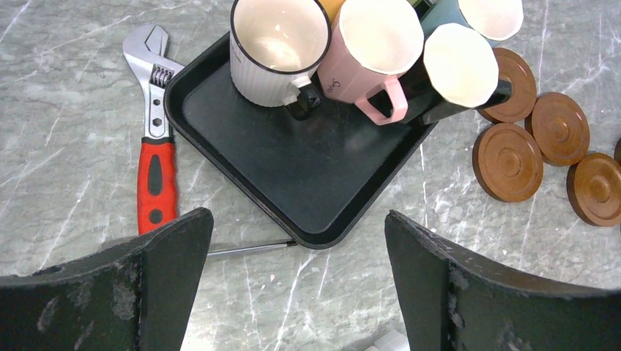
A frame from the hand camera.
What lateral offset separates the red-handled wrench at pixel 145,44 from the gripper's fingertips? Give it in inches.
6.5in to the left.

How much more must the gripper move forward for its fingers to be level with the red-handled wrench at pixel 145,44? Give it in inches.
9.0in more.

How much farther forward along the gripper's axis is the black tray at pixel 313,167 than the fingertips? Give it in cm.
About 15.8cm, forward only.

